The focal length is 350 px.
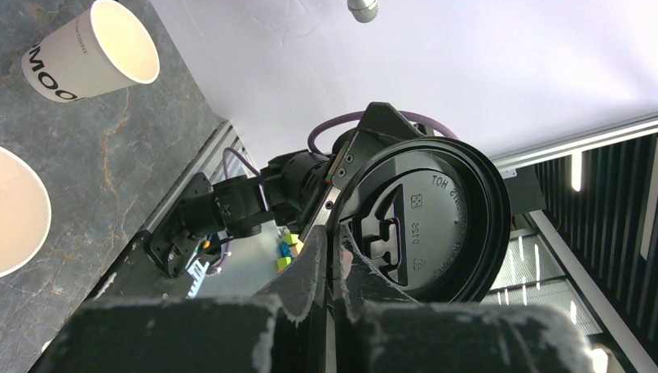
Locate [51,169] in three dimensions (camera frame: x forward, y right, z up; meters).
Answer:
(0.375, -0.295, 0.018)

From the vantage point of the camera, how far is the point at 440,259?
0.165 meters

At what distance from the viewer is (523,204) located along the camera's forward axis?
991 millimetres

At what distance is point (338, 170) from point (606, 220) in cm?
354.9

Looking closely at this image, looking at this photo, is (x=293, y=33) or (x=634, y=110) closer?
(x=293, y=33)

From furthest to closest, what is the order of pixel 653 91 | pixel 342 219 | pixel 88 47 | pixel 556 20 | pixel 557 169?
pixel 557 169 → pixel 653 91 → pixel 556 20 → pixel 88 47 → pixel 342 219

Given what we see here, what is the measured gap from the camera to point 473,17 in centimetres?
65.3

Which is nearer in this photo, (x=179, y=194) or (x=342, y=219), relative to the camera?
(x=342, y=219)

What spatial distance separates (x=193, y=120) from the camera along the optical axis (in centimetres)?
66.4

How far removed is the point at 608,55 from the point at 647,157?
2322 millimetres

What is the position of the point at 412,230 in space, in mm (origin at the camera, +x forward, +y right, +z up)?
(157, 37, -20)

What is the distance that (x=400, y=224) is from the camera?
15.5cm

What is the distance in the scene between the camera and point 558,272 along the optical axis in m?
3.490

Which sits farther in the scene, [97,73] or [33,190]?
[97,73]

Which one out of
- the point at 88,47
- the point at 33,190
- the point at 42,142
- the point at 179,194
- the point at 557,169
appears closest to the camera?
the point at 33,190

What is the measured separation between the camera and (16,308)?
312mm

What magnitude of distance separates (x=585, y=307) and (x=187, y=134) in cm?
392.6

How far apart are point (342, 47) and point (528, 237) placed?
382.6 centimetres

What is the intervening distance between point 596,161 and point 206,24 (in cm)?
324.1

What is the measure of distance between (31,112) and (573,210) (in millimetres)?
3957

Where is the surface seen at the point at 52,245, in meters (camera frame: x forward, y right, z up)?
(0.354, -0.277, -0.059)

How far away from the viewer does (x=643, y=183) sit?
2426 millimetres

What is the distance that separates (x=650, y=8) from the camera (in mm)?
631
